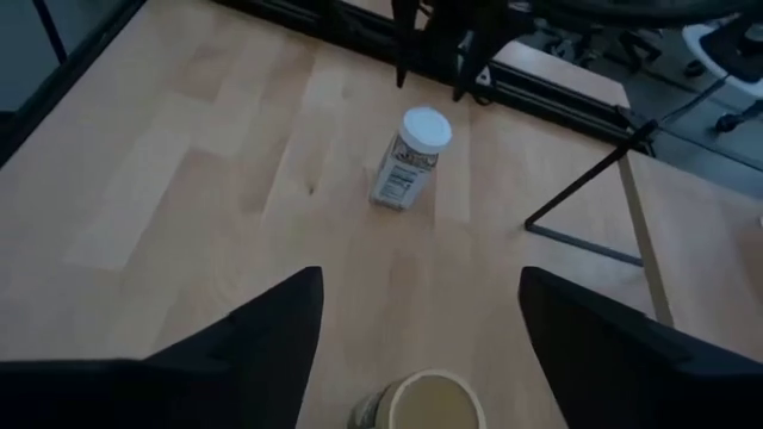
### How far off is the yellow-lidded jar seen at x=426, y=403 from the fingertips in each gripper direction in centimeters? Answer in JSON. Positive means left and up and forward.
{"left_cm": -1.2, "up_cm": -11.6, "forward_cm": 6.8}

